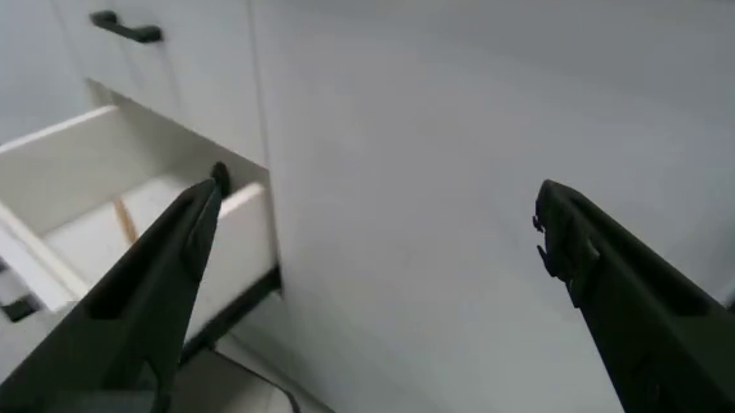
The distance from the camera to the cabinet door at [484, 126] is 277 mm.
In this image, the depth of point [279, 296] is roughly 589 mm.
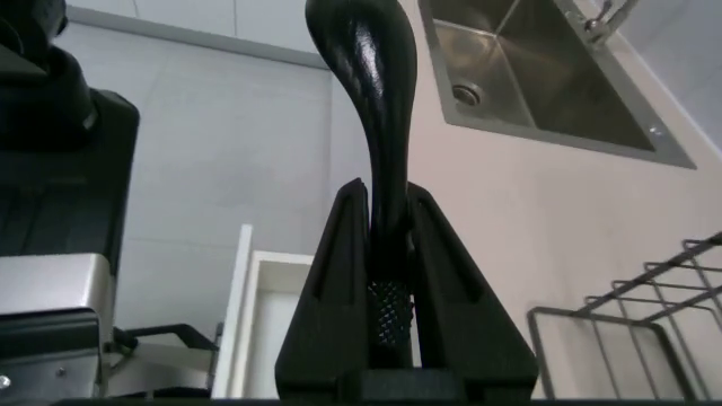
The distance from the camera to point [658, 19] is 794 mm.
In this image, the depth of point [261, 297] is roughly 738 mm.
